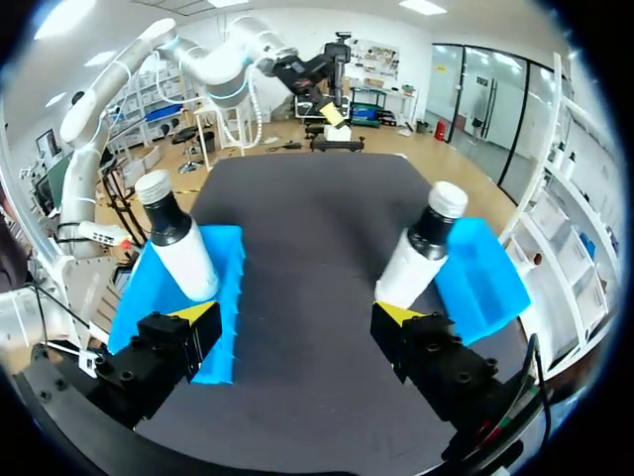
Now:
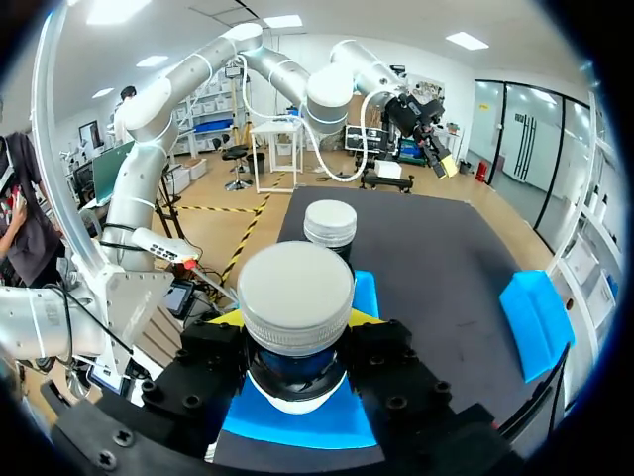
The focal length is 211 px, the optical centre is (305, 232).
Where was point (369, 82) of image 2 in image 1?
[255, 52]
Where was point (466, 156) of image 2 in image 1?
[423, 116]
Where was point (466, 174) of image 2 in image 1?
[423, 133]
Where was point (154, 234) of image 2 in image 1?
[95, 224]
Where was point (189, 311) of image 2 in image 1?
hidden
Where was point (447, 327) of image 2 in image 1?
[342, 278]
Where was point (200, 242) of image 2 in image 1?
hidden
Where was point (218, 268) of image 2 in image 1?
hidden
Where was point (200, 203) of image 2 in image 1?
hidden
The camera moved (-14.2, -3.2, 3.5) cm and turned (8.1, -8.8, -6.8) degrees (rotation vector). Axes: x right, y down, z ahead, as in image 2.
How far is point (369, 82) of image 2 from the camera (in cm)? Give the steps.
Match in image 1: (255, 52)
Lens distortion: too large to triangulate
Depth by eye ≈ 33.6 cm
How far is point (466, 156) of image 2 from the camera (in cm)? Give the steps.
Match in image 1: (423, 116)
Lens distortion: too large to triangulate
Depth by eye ≈ 371.4 cm
